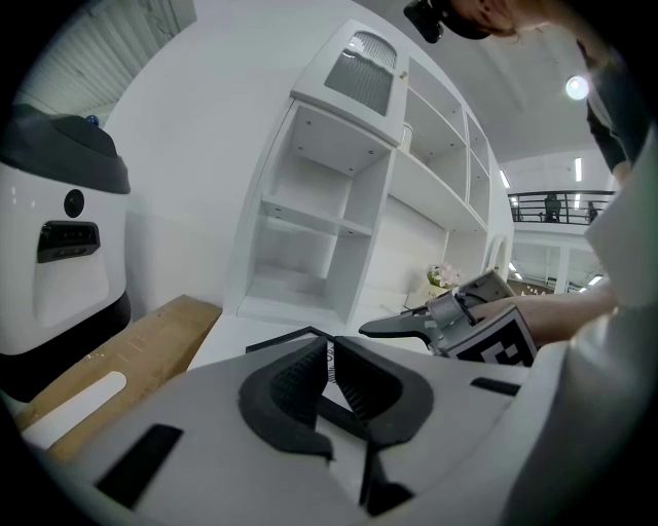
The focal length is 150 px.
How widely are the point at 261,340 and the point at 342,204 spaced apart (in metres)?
0.517

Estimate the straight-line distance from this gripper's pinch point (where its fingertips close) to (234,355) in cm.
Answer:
17.9

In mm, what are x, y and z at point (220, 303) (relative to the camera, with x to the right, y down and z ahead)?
(-389, 149, 486)

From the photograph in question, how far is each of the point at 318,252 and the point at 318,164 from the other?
0.330 metres

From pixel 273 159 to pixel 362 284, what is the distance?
1.072 feet

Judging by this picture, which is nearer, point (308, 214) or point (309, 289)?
point (308, 214)

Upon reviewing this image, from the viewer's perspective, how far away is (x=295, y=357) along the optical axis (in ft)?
0.250

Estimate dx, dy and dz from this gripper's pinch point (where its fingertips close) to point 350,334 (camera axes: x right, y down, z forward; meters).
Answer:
(0.045, 0.122, 0.246)

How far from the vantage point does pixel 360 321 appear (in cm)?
45.2

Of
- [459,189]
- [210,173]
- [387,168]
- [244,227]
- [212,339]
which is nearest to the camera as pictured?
[212,339]

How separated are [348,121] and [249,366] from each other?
451mm

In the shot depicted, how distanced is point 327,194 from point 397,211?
13.26 inches

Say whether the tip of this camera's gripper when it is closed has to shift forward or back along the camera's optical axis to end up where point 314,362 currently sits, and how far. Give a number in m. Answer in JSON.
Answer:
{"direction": "back", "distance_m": 0.023}

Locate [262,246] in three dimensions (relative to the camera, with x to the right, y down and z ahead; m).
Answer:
(-0.224, -0.057, 0.506)

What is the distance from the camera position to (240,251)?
26.5 centimetres

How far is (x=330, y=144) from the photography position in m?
0.376

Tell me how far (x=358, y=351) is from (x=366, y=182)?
468 millimetres

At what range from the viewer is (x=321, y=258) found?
57.5cm

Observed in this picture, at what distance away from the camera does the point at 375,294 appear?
2.127 feet

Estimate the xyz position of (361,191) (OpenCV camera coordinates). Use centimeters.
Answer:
(10.2, -22.0, 45.0)

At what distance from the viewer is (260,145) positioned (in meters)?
0.453

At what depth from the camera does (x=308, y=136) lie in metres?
0.357

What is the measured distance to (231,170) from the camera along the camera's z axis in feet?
1.452

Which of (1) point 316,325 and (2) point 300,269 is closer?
(1) point 316,325

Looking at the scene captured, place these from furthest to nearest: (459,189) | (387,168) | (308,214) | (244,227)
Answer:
(459,189), (387,168), (308,214), (244,227)

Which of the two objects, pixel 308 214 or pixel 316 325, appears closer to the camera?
pixel 308 214

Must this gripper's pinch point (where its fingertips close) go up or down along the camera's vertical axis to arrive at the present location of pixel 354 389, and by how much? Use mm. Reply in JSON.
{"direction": "down", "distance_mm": 27}
